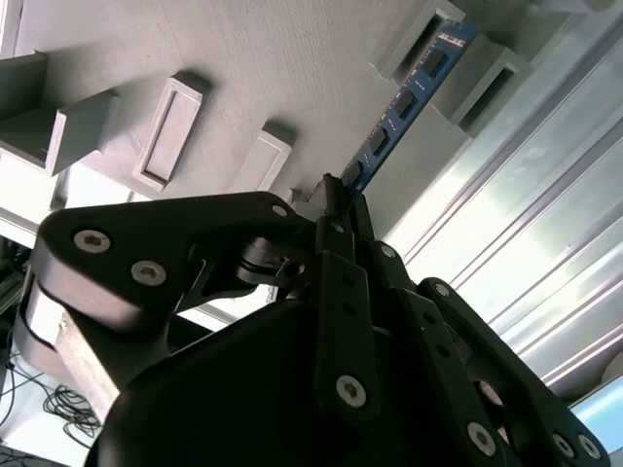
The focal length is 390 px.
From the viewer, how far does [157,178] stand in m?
0.200

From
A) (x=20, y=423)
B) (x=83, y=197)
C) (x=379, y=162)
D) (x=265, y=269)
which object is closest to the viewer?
(x=265, y=269)

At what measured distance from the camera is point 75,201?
0.756ft

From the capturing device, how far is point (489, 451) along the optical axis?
6.5 cm

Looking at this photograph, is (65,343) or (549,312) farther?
(549,312)

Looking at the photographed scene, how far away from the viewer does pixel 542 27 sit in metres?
0.164

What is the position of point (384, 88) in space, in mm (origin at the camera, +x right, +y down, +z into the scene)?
(35, -66, 179)

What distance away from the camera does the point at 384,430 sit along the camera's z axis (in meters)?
0.069

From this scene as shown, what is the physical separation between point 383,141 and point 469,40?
0.143ft

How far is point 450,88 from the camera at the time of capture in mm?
173

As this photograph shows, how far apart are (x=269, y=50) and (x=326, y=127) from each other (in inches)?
1.74

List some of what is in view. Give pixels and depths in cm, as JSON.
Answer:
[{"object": "ram", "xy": [403, 101], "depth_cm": 14.4}, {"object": "grey fixture", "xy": [407, 44], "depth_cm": 15.1}]

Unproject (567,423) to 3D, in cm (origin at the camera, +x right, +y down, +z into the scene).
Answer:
(5.9, 4.4, 8.7)

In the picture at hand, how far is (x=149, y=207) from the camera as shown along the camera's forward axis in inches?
3.60

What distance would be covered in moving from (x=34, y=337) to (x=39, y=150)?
12.7 cm

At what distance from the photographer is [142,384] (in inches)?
2.29

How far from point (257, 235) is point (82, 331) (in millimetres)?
50

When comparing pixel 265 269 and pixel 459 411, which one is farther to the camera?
pixel 265 269
